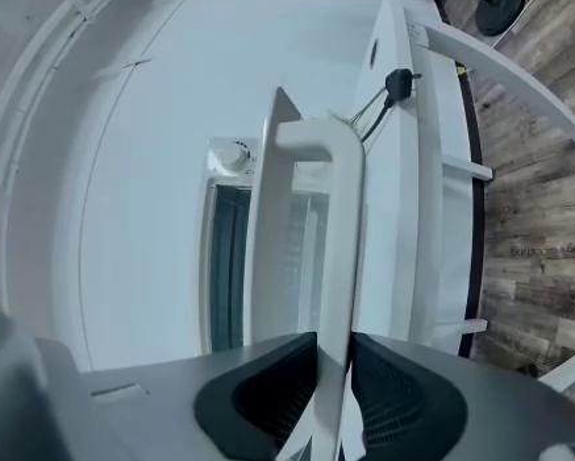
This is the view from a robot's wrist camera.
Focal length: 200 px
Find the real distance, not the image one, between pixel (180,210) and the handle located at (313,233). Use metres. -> ~0.772m.
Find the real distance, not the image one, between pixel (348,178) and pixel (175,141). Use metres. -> ~1.096m.
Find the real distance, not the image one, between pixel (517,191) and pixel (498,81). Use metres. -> ~0.655m.
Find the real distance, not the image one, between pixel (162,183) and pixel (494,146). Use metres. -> ~1.649m.
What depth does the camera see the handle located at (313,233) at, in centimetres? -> ~32.3cm.
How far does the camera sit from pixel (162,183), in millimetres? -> ~913mm.
